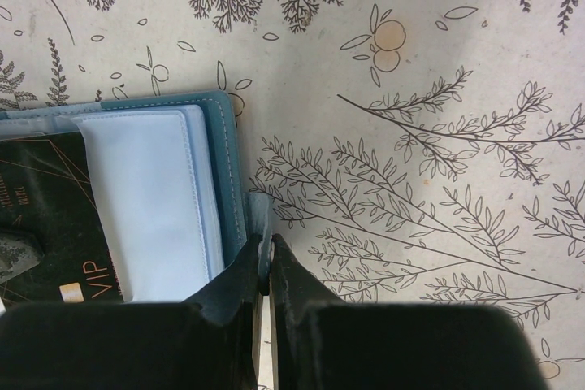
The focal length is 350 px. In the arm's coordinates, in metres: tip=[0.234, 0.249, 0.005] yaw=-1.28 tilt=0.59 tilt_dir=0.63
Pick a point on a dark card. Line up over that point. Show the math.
Dark card: pixel (19, 179)
Going straight down, the gripper lands at: (268, 239)
Error right in the image ≈ -0.100 m
Error up in the image ≈ 0.027 m
Image right, in the arm's axes = (cos(yaw), sin(yaw)) = (cos(-1.28), sin(-1.28)) = (0.287, -0.958)
Image up, in the arm's axes = (-sin(yaw), cos(yaw)) = (0.958, 0.287)
Move = error right * image right + error up * image up = -0.100 * (0.287, -0.958) + 0.027 * (0.958, 0.287) = (-0.003, 0.104) m
Goal = tip + move = (0.234, 0.249) + (-0.003, 0.104) = (0.231, 0.353) m
Length of the move = sqrt((-0.003)^2 + 0.104^2) = 0.104 m
Lined up before moving (within 0.02 m)? 0.104 >= 0.02, so no
